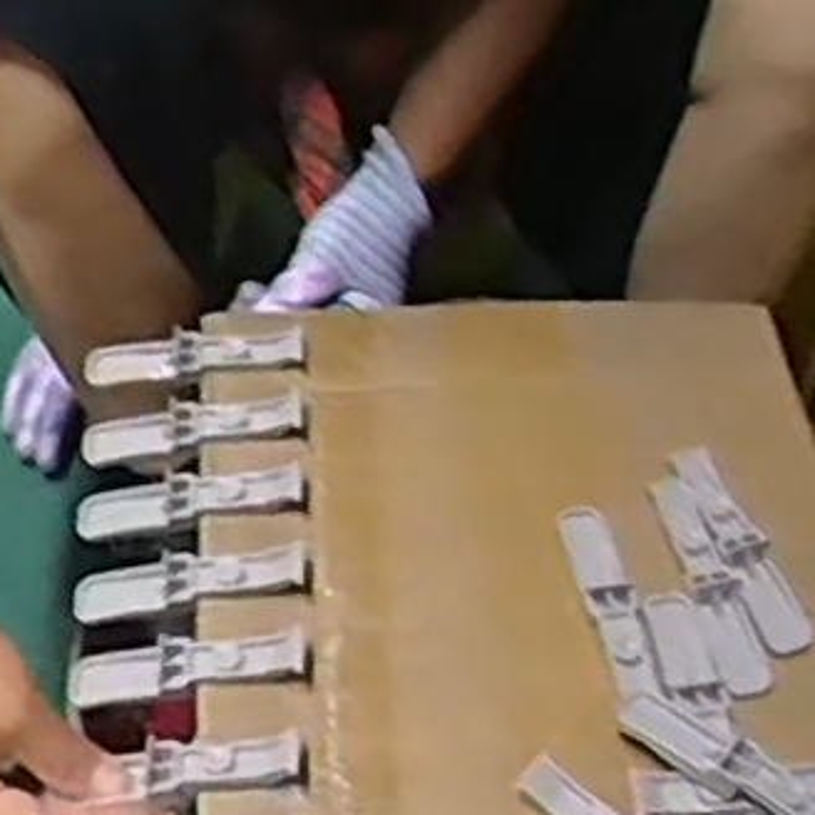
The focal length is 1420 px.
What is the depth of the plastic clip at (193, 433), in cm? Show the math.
Opposite edges: (81, 446), (303, 405)
Actual span: about 10.1 cm
Span in the image = sqrt((303 - 81)^2 + (446 - 405)^2) = 226 px
Depth = focal length * actual span / span in the image = 1420 * 10.1 / 226 = 63.5 cm
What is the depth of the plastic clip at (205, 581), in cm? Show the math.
Opposite edges: (71, 601), (309, 558)
Actual span: about 10.0 cm
Span in the image = sqrt((309 - 71)^2 + (601 - 558)^2) = 242 px
Depth = focal length * actual span / span in the image = 1420 * 10.0 / 242 = 58.7 cm
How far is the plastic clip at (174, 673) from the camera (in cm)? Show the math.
Opposite edges: (68, 682), (309, 647)
Actual span: about 9.7 cm
Span in the image = sqrt((309 - 68)^2 + (682 - 647)^2) = 244 px
Depth = focal length * actual span / span in the image = 1420 * 9.7 / 244 = 56.5 cm
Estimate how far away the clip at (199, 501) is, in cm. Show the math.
Opposite edges: (74, 523), (305, 478)
Actual span: about 10.1 cm
Span in the image = sqrt((305 - 74)^2 + (523 - 478)^2) = 235 px
Depth = focal length * actual span / span in the image = 1420 * 10.1 / 235 = 61.0 cm
